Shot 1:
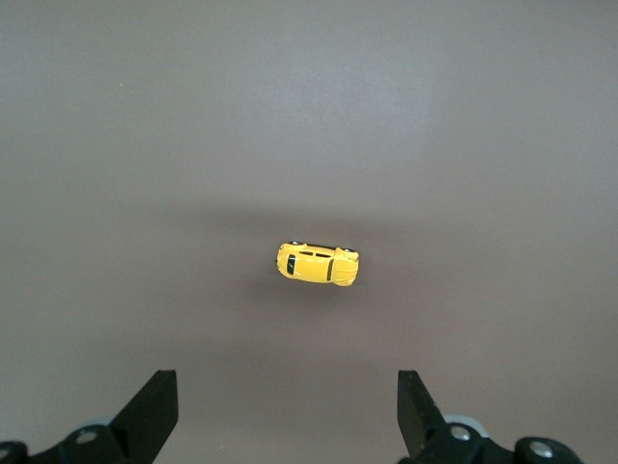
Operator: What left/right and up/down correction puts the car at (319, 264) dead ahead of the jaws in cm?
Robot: 2 cm to the right, then 0 cm up.
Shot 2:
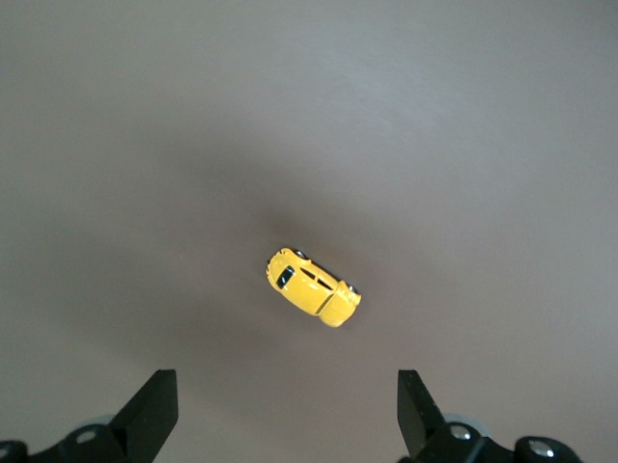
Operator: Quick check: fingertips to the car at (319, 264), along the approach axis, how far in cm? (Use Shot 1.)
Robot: 30 cm.
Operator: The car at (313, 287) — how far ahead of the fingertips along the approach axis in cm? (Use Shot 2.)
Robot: 22 cm.
